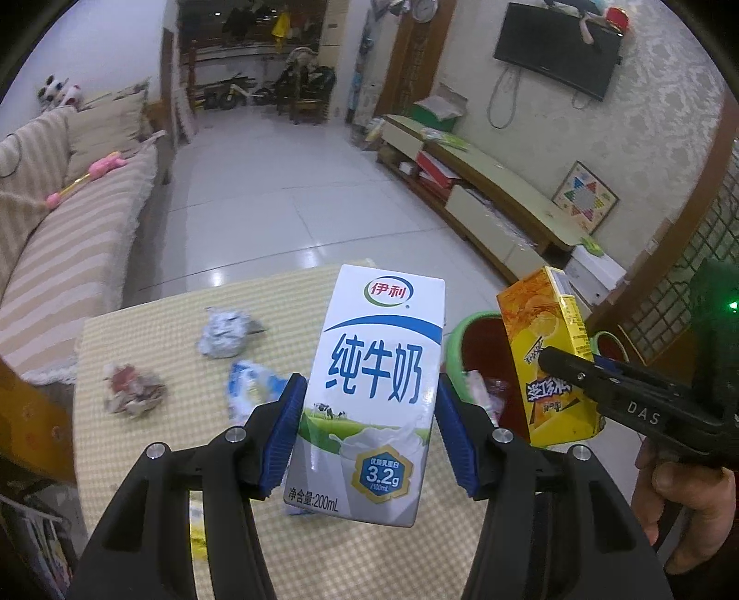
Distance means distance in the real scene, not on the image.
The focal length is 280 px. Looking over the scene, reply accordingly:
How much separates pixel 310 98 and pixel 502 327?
3022mm

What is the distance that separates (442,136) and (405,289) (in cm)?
168.6

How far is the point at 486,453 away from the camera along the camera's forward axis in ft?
0.226

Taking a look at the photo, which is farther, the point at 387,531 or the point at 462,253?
the point at 462,253

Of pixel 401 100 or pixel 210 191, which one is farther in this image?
pixel 401 100

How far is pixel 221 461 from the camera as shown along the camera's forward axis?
0.198 ft

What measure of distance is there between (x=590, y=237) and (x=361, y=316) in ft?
4.816

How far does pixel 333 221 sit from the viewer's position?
1355 mm

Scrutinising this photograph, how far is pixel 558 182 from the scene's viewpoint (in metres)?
1.165

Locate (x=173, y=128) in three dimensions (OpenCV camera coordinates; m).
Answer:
(-1.590, -1.478, 1.530)

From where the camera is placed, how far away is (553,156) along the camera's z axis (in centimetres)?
112.9

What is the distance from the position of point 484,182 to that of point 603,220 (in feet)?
2.156

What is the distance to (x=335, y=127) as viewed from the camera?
8.385 ft

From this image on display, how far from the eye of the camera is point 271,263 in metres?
1.089

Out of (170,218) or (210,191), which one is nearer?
(170,218)

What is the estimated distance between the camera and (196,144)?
1.900 metres

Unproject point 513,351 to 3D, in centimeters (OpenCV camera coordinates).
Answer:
(11.1, 3.2, 19.9)

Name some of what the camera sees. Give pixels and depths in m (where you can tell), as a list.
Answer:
- table (108, 454)
- striped sofa (69, 240)
- crumpled silver wrapper (224, 335): 0.312 m
- red-white wad (132, 390): 0.237 m
- blue-white wrapper (252, 390): 0.288 m
- low TV cabinet (499, 194): 1.152 m
